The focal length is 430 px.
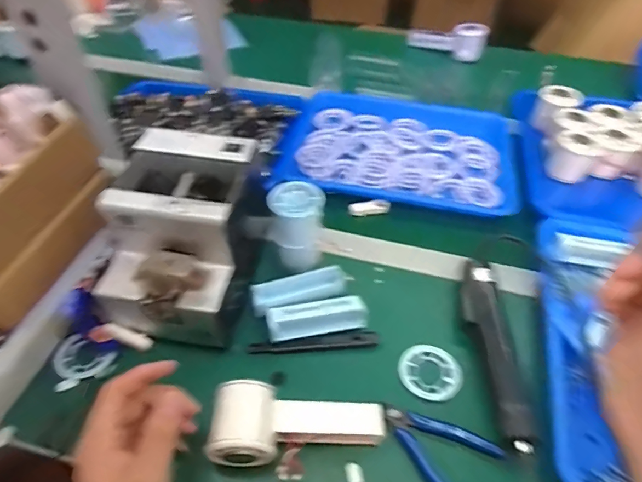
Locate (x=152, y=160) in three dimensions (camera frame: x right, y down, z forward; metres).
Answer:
(-0.179, -0.085, 0.459)

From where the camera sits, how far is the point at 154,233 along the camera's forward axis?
1.437ft

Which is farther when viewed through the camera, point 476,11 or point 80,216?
point 476,11

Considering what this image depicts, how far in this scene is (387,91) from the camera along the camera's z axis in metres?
0.790

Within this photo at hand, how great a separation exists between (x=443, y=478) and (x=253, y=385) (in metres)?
0.187

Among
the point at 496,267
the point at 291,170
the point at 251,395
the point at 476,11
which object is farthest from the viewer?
the point at 476,11

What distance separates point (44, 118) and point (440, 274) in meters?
0.468

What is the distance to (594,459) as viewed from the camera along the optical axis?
388mm

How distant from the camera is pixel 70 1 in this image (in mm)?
1064

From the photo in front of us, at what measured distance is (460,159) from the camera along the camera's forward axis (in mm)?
683

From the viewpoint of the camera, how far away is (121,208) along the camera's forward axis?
0.398 metres

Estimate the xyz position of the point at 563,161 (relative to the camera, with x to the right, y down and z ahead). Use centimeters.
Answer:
(34.7, -11.4, 62.0)

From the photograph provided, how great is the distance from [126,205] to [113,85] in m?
0.536

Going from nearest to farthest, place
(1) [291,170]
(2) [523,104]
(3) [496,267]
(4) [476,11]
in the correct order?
(3) [496,267] < (1) [291,170] < (2) [523,104] < (4) [476,11]

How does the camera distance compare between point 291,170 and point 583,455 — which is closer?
point 583,455

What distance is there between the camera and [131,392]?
35.3 cm

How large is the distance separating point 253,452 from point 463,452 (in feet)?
0.628

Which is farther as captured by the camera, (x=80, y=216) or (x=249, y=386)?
(x=80, y=216)

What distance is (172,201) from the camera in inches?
15.81

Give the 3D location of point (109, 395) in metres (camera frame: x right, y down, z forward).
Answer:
(-0.167, 0.122, 0.342)

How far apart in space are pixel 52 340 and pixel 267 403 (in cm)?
22.3

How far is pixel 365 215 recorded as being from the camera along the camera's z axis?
0.609 metres

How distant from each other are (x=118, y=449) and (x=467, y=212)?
1.603 feet
